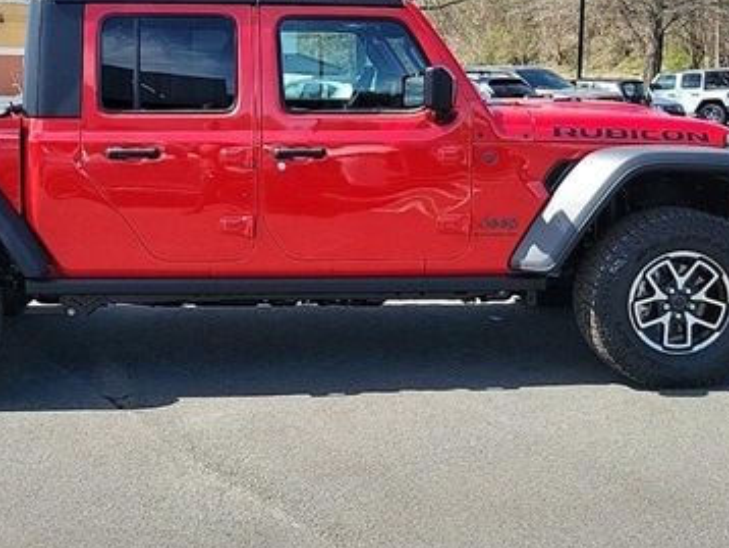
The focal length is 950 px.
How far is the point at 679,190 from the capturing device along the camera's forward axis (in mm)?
5255

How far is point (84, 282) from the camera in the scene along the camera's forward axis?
4.48 metres

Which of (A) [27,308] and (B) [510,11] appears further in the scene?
(B) [510,11]

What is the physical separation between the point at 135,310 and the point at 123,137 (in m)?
2.10

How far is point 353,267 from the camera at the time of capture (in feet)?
15.4

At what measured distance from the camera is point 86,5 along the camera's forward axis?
4355 millimetres

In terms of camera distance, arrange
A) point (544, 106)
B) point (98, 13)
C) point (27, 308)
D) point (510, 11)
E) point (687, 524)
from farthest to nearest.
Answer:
point (510, 11), point (27, 308), point (544, 106), point (98, 13), point (687, 524)

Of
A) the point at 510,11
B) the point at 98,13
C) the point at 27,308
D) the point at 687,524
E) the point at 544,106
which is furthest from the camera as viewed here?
the point at 510,11

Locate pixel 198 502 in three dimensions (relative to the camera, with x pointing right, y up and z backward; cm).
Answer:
(-61, -84, -353)

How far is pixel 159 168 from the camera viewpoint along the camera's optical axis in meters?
4.38

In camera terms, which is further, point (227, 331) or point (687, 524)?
point (227, 331)

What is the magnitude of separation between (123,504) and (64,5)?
2.35 meters

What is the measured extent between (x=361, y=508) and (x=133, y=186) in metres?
1.85

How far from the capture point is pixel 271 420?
4354mm

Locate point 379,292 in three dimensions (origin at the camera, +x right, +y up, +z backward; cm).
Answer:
(7, -9, -471)

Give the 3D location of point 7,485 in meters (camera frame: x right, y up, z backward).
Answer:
(-1.36, -0.81, -3.56)

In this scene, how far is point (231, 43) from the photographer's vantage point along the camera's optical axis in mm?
4462

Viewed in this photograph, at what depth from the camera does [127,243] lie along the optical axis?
14.6ft

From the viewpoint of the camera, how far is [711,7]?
116ft

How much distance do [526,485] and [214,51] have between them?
238cm

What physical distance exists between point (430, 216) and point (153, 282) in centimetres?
138

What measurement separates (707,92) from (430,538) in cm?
2749

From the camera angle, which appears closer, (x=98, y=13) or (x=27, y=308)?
(x=98, y=13)
